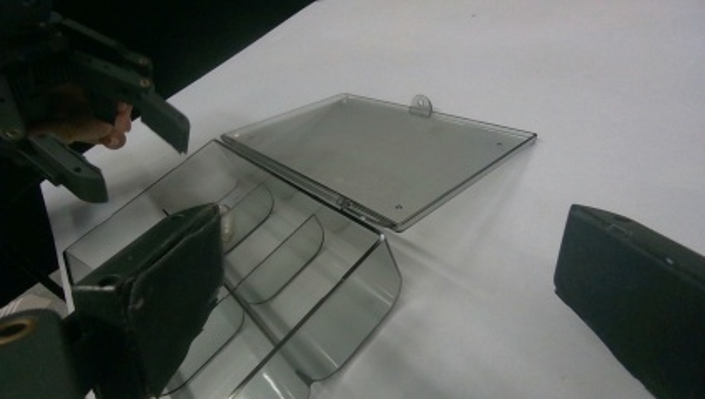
Operator: Which is further off, point 566,102 or point 384,283?
Robot: Point 566,102, by depth.
Operator: What's the straight distance from point 458,331 over to the box wall at 358,300?
Robot: They're about 4.5 cm apart.
Operator: Measured from the camera, is point 223,118 farther than point 458,331?
Robot: yes
Operator: What's the depth of the box wall at 358,300 in this frame?
Robot: 15.5 cm from the camera.
